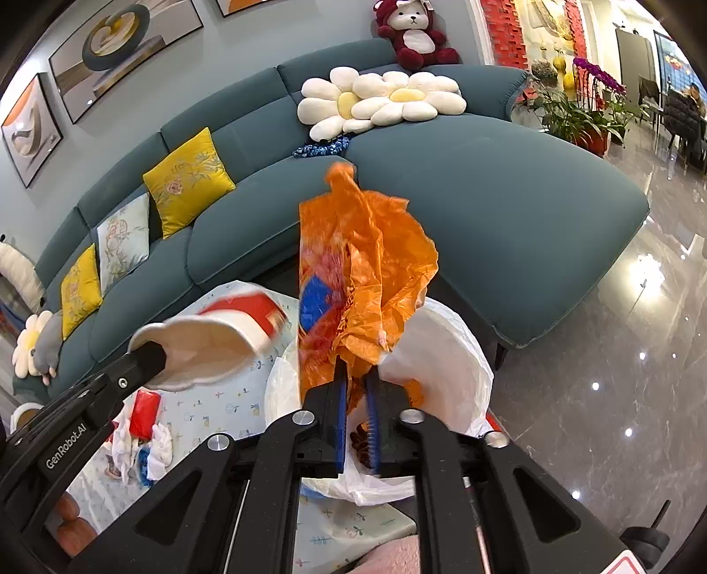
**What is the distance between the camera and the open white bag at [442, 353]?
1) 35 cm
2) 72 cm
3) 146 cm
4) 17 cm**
1

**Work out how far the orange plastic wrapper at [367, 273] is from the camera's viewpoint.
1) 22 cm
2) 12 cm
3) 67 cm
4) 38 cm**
2

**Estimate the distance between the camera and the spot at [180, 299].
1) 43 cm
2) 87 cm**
2

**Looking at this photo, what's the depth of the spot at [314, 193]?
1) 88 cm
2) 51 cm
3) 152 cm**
1

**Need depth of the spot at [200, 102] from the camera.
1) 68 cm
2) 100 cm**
2

